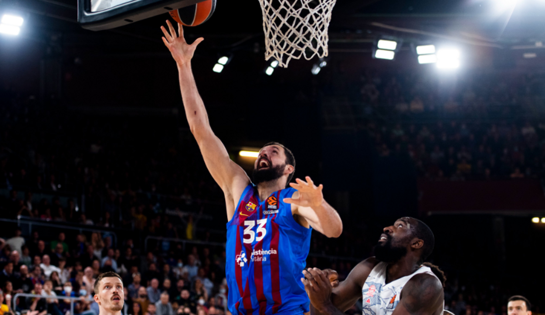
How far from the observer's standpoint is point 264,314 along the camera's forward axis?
3.38 metres

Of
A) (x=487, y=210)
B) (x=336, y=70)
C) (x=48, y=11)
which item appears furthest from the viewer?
(x=336, y=70)

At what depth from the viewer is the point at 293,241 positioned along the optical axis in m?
3.52

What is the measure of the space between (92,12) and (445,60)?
11177 mm

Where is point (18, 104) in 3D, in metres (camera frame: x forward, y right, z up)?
(16.33, -7.28, 1.51)

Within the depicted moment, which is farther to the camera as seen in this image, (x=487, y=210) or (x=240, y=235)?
(x=487, y=210)

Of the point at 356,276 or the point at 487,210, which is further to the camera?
the point at 487,210

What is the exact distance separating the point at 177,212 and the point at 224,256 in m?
1.66

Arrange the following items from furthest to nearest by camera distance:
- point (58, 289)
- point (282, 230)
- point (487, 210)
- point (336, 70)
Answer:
point (336, 70) → point (487, 210) → point (58, 289) → point (282, 230)

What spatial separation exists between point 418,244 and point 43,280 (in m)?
7.32

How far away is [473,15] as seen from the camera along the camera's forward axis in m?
12.2

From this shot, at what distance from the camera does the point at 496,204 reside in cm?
1611

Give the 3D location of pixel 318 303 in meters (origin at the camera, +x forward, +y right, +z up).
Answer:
(3.42, 0.28, -0.88)

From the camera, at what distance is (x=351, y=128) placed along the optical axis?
17047 millimetres

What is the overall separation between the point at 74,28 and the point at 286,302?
13315mm

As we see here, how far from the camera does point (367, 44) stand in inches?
757

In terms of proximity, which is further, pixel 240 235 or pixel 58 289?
pixel 58 289

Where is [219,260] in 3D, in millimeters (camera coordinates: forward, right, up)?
(14344, -1332, -2584)

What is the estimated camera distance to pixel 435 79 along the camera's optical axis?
1909 cm

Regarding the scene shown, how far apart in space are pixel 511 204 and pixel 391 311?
13.9 meters

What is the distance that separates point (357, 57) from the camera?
20359 mm

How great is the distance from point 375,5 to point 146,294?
7.63 metres

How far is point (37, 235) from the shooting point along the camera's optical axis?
10.5 metres
